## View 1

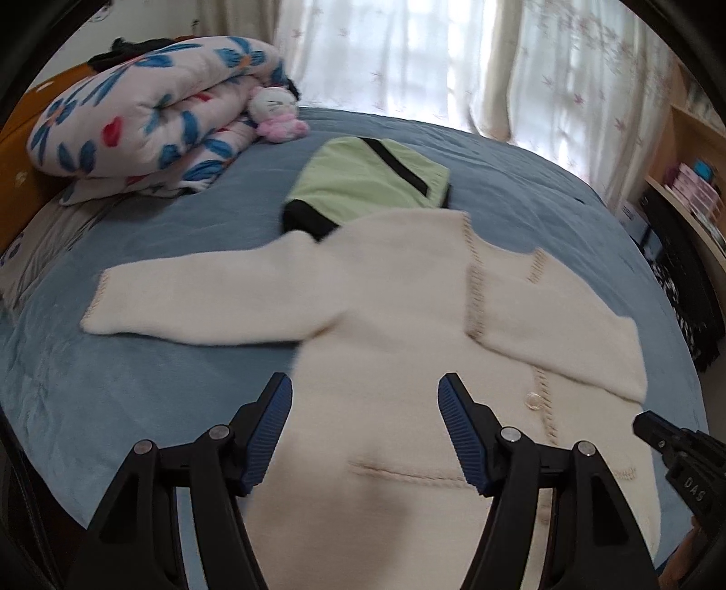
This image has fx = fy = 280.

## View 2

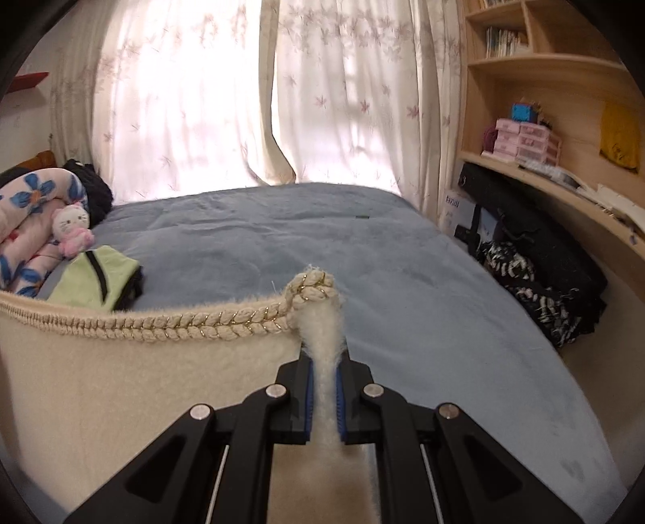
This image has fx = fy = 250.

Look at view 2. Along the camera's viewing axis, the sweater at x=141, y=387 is 116 millimeters out.
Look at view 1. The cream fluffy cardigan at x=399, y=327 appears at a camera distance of 315 millimeters.
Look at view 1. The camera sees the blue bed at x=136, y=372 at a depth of 244 millimeters.
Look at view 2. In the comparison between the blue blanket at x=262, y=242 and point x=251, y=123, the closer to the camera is the blue blanket at x=262, y=242.
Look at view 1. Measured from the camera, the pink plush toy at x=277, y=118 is 649 millimeters away.
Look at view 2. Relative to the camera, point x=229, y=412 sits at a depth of 66 millimeters.
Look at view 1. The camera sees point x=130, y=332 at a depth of 272 millimeters.
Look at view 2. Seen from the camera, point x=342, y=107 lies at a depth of 911 millimeters.
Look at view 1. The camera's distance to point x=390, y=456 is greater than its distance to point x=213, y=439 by 153 millimeters.
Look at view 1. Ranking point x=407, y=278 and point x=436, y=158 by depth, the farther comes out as point x=436, y=158.
